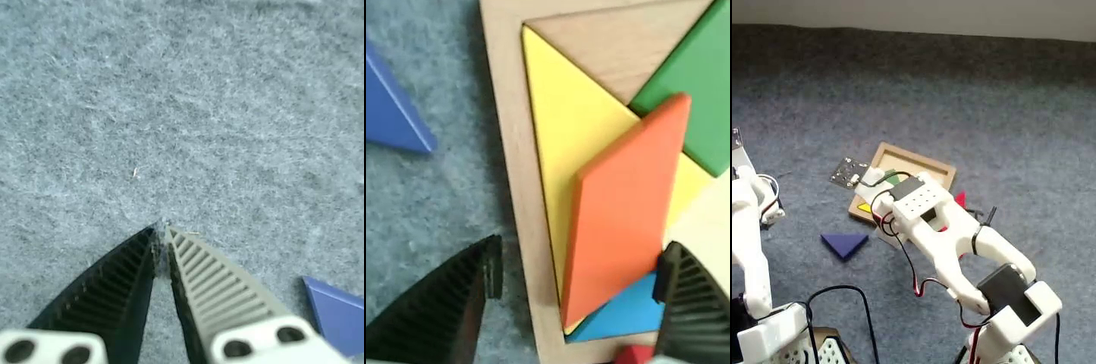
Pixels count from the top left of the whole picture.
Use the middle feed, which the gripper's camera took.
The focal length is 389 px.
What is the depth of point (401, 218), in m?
0.123
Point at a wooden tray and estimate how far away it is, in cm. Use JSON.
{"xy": [502, 96], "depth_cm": 10.4}
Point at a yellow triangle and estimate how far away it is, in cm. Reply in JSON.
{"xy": [567, 113], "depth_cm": 10.5}
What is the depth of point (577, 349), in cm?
13.0
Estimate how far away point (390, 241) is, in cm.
12.5
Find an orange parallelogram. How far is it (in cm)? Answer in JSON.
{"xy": [623, 209], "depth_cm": 10.8}
